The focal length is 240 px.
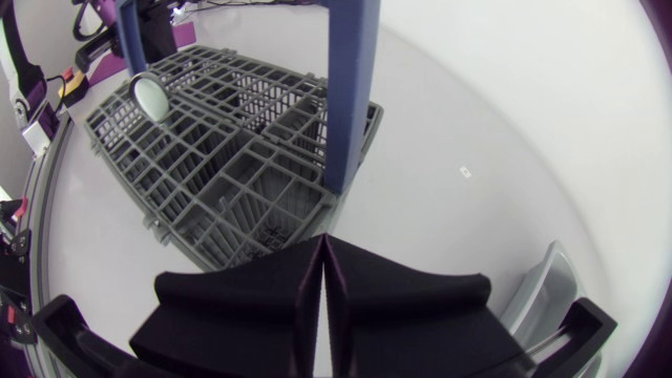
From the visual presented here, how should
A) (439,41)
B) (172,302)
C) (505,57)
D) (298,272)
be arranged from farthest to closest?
1. (439,41)
2. (505,57)
3. (298,272)
4. (172,302)

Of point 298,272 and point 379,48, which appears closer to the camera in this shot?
point 298,272

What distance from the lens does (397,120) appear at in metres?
0.349

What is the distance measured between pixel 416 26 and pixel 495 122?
36.4cm

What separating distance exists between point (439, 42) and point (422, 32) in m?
0.066

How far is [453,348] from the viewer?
2.8 centimetres

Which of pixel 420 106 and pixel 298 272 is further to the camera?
pixel 420 106

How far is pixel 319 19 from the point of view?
62.3cm

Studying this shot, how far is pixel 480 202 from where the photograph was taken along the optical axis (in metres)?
0.275

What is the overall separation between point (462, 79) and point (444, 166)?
1.175 feet

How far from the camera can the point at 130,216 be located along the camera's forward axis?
20.2 centimetres

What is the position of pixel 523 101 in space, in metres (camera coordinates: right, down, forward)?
(0.437, -0.168, 0.376)

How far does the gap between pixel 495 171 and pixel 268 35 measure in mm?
572

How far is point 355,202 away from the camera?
0.254m

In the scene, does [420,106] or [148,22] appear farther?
[420,106]

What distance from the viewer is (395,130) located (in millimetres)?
334

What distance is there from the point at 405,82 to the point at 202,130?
41.2 cm

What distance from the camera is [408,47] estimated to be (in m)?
0.564

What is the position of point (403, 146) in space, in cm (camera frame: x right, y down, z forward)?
(10.6, -4.2, 31.6)

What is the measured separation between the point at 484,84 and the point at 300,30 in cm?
48.4

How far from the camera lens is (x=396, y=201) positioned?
0.855 feet

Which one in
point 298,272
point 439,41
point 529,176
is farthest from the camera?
point 439,41

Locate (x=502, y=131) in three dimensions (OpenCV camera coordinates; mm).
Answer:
(367, -94, 394)
